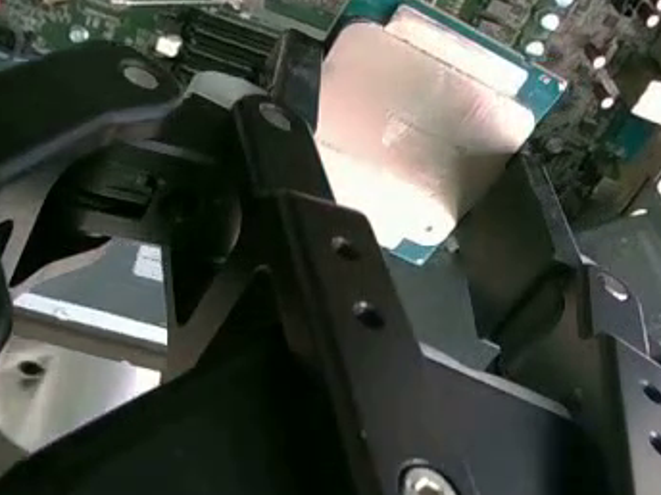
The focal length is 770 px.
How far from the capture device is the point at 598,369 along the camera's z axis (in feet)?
0.316

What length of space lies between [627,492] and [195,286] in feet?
0.199

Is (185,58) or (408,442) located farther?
(185,58)

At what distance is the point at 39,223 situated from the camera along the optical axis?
0.329 feet

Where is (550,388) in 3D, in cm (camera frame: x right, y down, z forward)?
(3.0, 1.9, 10.6)

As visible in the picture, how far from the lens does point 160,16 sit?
0.329 metres

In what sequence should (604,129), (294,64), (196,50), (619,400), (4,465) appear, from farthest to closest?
(604,129)
(196,50)
(294,64)
(619,400)
(4,465)

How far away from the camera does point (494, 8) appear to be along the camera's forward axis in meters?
0.317

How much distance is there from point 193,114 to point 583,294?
0.064 metres

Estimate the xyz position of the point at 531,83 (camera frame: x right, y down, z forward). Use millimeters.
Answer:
(38, -31, 142)

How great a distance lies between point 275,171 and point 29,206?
2.9 centimetres

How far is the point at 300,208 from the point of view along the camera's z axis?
89 millimetres

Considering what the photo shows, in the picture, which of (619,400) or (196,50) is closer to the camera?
(619,400)

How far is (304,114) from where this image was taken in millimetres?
119

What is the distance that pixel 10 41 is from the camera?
0.334 metres

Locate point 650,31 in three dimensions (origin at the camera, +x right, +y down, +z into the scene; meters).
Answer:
(0.142, -0.096, 0.328)

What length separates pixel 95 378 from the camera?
0.441 m

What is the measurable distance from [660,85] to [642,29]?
1.20 inches

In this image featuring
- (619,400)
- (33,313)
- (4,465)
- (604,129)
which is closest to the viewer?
(4,465)

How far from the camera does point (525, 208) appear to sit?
14.0 centimetres

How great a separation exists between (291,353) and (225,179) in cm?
3.5

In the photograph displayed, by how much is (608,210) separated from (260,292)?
0.306 m

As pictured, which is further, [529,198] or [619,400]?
[529,198]
